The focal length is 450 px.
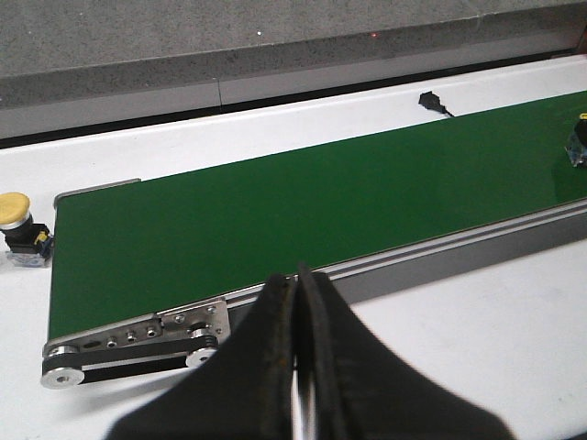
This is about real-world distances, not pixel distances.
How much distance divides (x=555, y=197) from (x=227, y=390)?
1.427 ft

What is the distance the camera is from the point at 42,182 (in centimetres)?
53.4

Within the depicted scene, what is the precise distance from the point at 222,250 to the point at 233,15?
0.39 meters

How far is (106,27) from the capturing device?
59.9 centimetres

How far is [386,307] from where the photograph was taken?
420 mm

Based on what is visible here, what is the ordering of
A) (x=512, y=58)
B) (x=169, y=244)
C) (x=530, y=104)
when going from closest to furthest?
1. (x=169, y=244)
2. (x=530, y=104)
3. (x=512, y=58)

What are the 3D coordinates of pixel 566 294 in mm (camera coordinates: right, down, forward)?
(256, 90, 428)

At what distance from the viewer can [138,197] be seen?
0.42m

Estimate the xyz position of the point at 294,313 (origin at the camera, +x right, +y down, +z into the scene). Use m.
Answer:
(0.000, 0.027, 0.109)

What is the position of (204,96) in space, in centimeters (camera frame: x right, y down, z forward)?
(-12.1, -14.0, 61.1)

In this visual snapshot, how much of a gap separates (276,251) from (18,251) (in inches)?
9.97

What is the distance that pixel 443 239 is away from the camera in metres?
0.39

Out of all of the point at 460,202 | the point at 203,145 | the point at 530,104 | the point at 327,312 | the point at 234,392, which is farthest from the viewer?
the point at 203,145

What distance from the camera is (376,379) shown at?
6.9 cm

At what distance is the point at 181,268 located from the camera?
36.7 cm

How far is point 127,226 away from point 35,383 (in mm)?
145

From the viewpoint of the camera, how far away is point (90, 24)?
0.61 m

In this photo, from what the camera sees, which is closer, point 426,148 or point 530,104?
point 426,148

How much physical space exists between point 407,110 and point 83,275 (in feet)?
1.52

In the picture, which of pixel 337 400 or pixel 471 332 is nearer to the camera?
pixel 337 400

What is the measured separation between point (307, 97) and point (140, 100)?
23.0cm

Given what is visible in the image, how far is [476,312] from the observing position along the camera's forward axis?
0.41m

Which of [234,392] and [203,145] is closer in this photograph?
[234,392]
